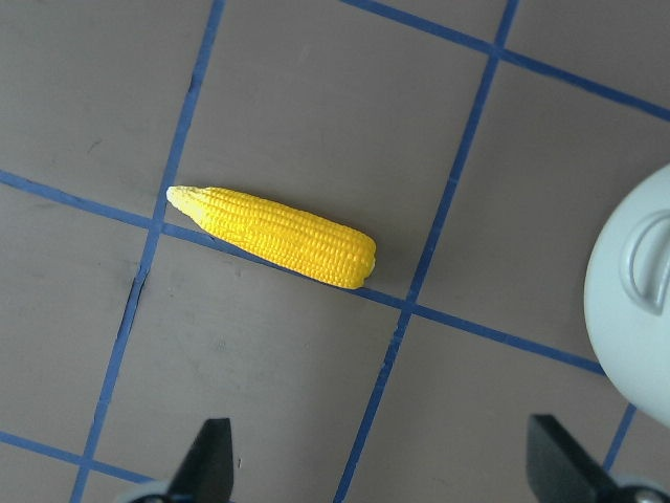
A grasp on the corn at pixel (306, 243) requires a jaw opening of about 4.6cm.
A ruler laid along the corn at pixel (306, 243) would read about 18.4cm.
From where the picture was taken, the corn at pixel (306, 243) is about 39.6cm away.
